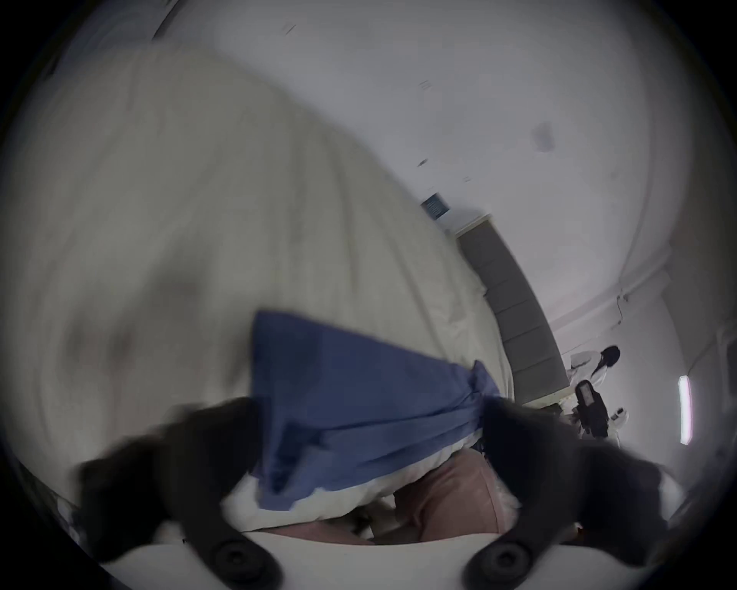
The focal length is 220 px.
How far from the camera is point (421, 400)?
30.2 cm

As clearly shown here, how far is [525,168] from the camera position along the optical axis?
1.03 metres

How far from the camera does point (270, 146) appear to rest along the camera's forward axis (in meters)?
0.31

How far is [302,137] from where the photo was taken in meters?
0.43

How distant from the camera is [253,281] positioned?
0.628 ft

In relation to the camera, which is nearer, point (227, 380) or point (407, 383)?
point (227, 380)

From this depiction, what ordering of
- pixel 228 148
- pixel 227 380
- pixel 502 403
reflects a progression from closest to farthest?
pixel 502 403 < pixel 227 380 < pixel 228 148

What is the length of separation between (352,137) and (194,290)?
3.347 feet

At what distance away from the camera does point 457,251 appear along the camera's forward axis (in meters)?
1.19

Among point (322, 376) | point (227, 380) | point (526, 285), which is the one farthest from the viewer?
point (526, 285)

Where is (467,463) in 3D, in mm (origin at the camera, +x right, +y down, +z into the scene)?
(235, 401, 388)

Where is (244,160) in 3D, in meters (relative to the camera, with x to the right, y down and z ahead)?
(-0.180, -0.196, 0.244)

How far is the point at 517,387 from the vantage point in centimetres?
81.6

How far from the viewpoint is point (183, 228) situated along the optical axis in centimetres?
14.9

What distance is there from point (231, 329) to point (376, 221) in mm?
414

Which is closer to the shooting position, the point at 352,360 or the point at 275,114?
the point at 352,360

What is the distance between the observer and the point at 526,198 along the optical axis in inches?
48.36

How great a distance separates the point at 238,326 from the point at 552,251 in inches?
103.03

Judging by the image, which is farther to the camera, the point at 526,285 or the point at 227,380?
the point at 526,285

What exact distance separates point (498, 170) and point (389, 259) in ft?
3.98

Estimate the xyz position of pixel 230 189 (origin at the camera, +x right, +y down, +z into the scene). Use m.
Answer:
(-0.167, -0.128, 0.209)

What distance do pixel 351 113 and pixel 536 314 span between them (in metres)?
1.31

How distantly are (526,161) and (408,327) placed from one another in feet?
4.72
